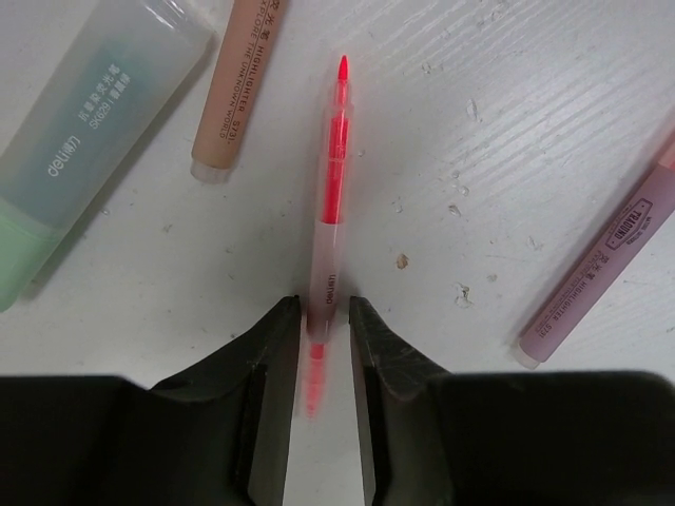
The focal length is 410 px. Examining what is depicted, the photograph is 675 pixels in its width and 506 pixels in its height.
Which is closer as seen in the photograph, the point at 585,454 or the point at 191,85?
the point at 585,454

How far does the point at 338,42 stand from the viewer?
0.349 ft

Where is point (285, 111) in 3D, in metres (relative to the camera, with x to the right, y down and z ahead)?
(-0.015, -0.041, 0.115)

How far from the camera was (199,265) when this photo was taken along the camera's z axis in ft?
0.465

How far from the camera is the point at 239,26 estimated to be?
0.101 m

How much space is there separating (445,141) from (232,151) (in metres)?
0.061

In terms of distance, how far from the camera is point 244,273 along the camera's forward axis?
14.3 cm

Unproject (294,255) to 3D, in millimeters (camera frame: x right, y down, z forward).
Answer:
(-15, -1, 139)

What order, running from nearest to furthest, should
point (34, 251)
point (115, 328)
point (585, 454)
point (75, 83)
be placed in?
point (585, 454)
point (75, 83)
point (34, 251)
point (115, 328)

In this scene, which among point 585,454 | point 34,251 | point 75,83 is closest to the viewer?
point 585,454

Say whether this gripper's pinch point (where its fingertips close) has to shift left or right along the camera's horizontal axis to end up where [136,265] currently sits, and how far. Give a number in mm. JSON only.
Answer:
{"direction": "left", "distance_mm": 65}

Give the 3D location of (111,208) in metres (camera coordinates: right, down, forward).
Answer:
(-0.074, -0.016, 0.131)

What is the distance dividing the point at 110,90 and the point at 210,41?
0.028 meters

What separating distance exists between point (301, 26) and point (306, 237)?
0.061 metres

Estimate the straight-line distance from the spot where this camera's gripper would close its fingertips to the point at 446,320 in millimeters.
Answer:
46

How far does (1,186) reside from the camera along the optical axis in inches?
4.41

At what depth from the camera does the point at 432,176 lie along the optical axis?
0.125 meters

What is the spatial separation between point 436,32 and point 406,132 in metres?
0.026

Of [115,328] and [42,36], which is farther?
[115,328]

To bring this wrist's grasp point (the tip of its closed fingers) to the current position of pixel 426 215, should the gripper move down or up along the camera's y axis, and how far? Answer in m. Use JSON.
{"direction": "up", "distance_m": 0.030}

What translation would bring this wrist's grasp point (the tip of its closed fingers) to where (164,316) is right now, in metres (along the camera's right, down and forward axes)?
(-0.060, 0.005, 0.004)

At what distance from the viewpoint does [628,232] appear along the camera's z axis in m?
0.126

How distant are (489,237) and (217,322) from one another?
101mm

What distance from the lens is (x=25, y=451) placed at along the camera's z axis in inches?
1.23

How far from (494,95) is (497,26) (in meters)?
0.017

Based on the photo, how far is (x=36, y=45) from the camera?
0.107 m
